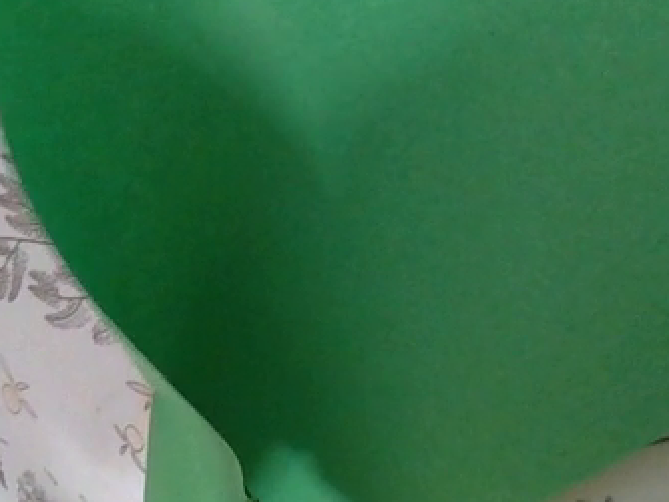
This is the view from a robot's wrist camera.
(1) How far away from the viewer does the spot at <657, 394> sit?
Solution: Roughly 79 millimeters from the viewpoint.
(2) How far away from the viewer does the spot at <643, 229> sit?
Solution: Roughly 76 millimeters from the viewpoint.
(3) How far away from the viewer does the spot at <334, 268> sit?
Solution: Roughly 97 millimeters from the viewpoint.
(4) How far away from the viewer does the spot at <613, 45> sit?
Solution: Roughly 73 millimeters from the viewpoint.
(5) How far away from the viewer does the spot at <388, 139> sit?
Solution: Roughly 88 millimeters from the viewpoint.
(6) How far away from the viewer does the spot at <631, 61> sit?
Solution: Roughly 73 millimeters from the viewpoint.
